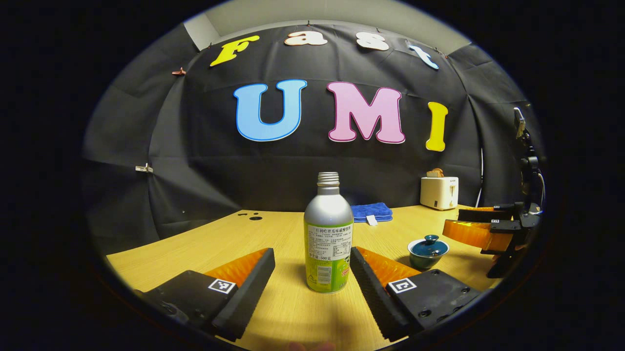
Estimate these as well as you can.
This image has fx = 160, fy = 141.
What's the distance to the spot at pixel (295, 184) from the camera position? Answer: I'd say 572 mm.
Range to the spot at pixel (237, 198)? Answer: Approximately 573 mm.
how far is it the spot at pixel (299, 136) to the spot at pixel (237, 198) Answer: It's about 367 mm.
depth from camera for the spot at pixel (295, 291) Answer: The depth is 168 mm.
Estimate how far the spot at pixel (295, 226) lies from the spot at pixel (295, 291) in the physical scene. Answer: 289 mm
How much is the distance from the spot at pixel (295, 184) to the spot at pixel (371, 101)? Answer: Close to 480 mm.
